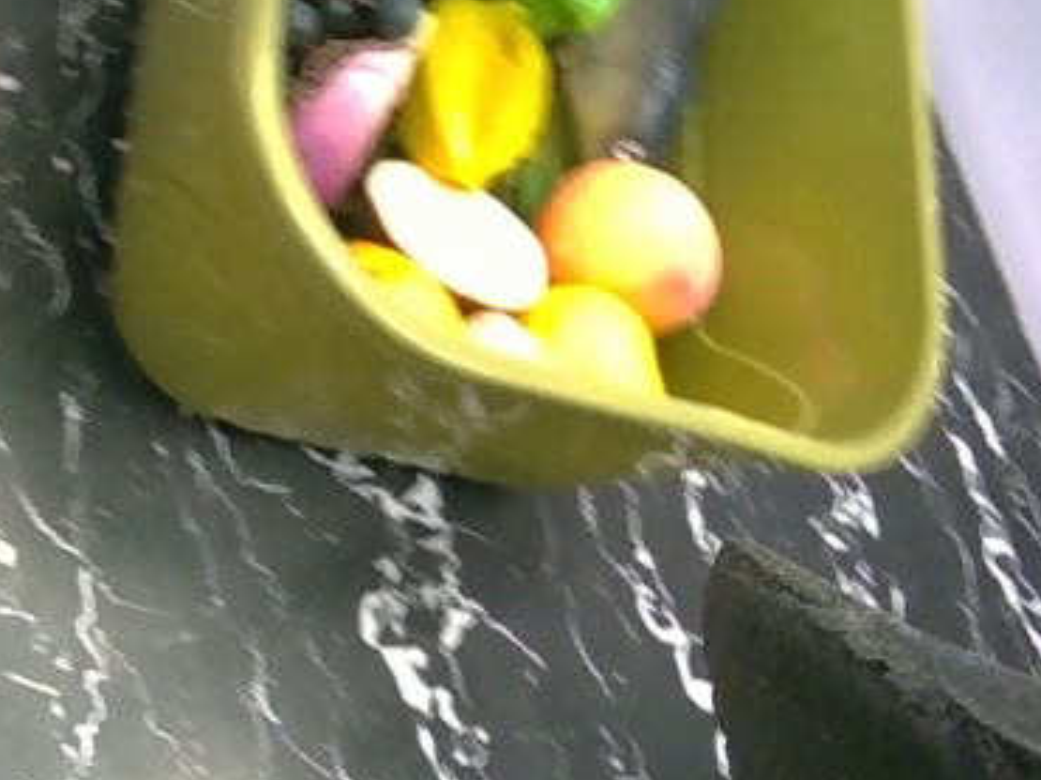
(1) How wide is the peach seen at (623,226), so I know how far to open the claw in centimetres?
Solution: 7.5 cm
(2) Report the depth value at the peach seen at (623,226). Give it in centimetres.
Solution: 47.8 cm
